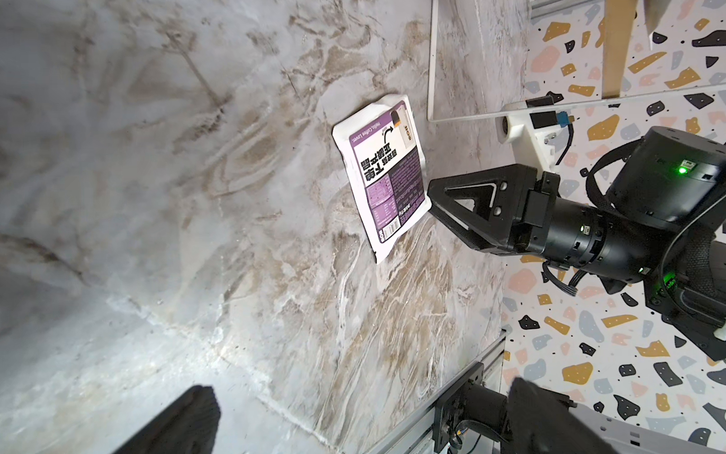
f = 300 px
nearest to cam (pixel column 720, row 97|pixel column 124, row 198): pixel column 124, row 198
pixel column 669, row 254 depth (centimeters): 24
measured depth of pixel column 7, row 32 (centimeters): 10
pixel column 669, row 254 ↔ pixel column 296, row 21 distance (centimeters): 32
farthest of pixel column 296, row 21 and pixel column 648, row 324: pixel column 648, row 324
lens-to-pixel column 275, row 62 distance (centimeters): 18
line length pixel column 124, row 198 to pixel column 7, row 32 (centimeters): 6
